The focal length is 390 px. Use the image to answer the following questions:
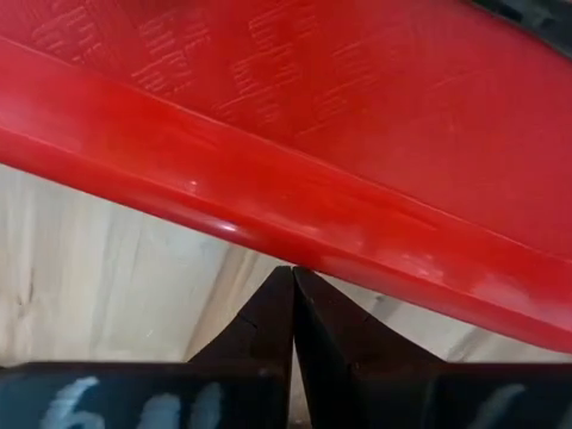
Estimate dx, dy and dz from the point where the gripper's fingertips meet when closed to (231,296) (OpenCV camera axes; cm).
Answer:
(-2.2, 1.0, 2.9)

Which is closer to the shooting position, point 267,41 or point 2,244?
point 267,41

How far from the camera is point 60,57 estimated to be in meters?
0.090

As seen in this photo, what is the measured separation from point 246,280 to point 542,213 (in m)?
0.094

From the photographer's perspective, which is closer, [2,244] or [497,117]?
[497,117]

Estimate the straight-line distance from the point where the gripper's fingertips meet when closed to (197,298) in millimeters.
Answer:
47

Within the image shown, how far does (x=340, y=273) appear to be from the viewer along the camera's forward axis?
0.104 metres

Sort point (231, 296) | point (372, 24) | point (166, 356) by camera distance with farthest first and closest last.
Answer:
point (166, 356)
point (231, 296)
point (372, 24)

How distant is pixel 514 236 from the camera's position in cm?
12.2

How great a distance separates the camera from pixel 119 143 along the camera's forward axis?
0.090 m

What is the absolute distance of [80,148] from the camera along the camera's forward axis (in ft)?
0.283

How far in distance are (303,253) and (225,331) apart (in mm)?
38

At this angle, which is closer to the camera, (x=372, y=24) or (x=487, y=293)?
(x=372, y=24)

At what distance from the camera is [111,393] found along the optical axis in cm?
3.4

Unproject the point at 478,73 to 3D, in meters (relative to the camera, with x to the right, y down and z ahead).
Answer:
(0.046, -0.034, 0.095)

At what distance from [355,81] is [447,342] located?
111mm

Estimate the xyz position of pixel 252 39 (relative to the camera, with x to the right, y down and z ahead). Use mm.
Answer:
(-8, -41, 90)

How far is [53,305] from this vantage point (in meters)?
0.141

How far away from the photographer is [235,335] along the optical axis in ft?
0.212

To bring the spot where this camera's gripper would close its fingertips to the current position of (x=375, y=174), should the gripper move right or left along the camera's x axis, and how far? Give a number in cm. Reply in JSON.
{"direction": "right", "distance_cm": 2.2}

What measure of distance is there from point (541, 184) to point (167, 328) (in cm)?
13.5

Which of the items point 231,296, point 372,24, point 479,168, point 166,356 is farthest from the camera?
point 166,356

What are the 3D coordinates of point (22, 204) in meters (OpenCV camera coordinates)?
(-0.083, -0.003, 0.114)

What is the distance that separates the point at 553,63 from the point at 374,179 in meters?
0.049

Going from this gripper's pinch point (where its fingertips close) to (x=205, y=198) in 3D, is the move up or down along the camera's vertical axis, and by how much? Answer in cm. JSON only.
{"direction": "up", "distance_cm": 2.4}

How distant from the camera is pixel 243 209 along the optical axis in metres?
0.096

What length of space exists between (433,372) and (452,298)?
0.079 m
